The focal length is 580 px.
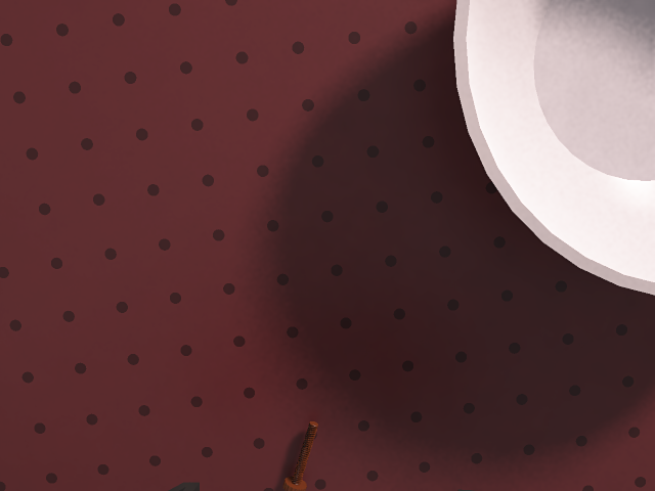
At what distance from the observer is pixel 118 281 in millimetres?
174

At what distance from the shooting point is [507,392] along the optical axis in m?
0.178

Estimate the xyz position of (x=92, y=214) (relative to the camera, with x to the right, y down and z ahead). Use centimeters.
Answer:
(-7.0, -0.9, 17.2)

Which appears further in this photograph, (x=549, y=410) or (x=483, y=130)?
(x=549, y=410)

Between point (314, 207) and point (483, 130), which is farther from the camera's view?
point (314, 207)

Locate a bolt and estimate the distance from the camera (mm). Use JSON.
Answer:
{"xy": [302, 461], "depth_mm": 175}

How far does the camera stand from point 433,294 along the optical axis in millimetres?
175

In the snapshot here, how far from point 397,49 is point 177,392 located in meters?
0.123

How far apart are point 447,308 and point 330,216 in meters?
0.046

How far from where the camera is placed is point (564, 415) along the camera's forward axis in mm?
179

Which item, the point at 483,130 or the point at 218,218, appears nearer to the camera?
the point at 483,130

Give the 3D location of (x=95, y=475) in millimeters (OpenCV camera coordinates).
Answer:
(-73, 72, 181)

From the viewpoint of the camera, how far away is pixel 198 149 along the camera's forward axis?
0.170m

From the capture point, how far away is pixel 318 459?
0.180 m

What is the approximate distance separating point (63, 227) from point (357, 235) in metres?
0.088

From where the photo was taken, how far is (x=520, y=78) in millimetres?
161

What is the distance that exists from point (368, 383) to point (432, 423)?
0.024m

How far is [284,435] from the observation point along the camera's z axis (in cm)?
18.0
